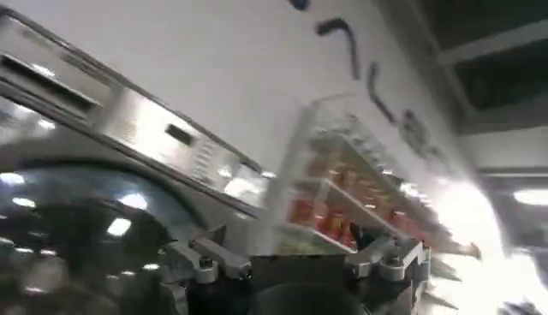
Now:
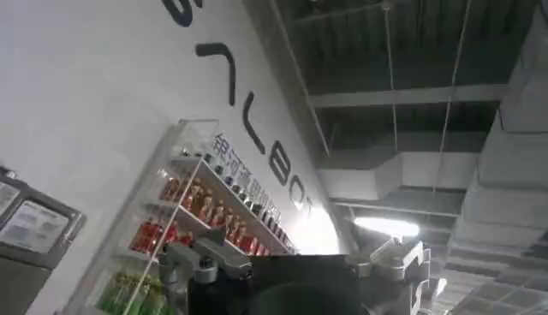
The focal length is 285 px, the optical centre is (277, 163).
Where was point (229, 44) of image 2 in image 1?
[345, 17]
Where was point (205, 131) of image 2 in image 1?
[337, 108]
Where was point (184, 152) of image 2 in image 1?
[321, 131]
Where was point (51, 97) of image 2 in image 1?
[215, 97]
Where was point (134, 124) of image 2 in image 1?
[275, 111]
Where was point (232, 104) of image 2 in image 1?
[357, 79]
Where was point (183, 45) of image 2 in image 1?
[303, 28]
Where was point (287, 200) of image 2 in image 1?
[426, 174]
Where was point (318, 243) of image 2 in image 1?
[468, 221]
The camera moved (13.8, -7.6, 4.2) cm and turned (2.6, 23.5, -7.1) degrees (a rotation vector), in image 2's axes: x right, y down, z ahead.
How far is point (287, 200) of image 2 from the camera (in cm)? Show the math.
In image 1: (426, 174)
Lens distortion: small
Corrected for the turn = (426, 174) rotated by (-2.6, -23.5, 7.1) degrees = (295, 195)
Parallax in x = 295 - 287 = 8 px, too small to triangulate
Estimated depth ≈ 395.8 cm
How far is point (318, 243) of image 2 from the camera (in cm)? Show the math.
In image 1: (468, 221)
Lens distortion: small
Corrected for the turn = (468, 221) rotated by (-2.6, -23.5, 7.1) degrees = (323, 238)
Parallax in x = 323 - 318 = 5 px, too small to triangulate
Estimated depth ≈ 539.1 cm
